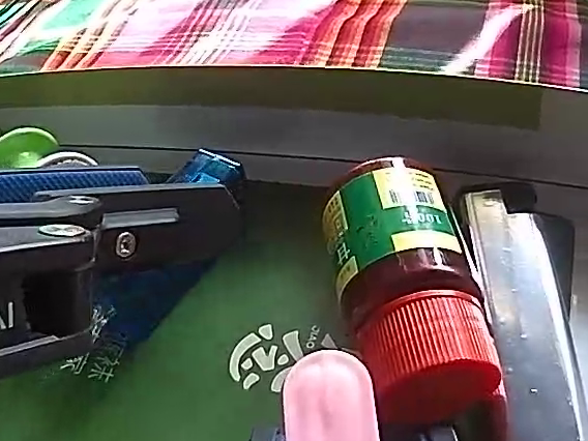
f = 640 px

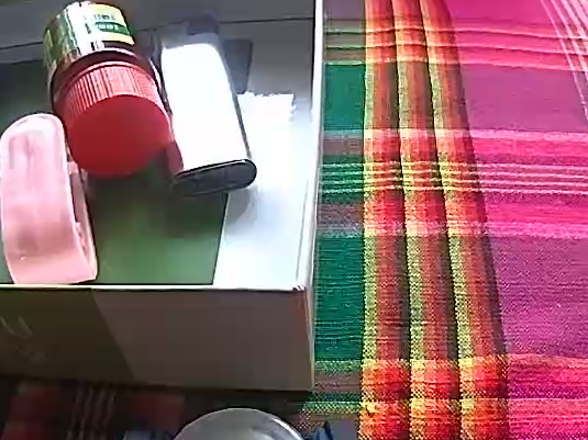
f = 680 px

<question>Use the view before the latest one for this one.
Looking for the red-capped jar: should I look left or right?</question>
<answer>Right.</answer>
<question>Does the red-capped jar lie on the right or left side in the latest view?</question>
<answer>Left.</answer>
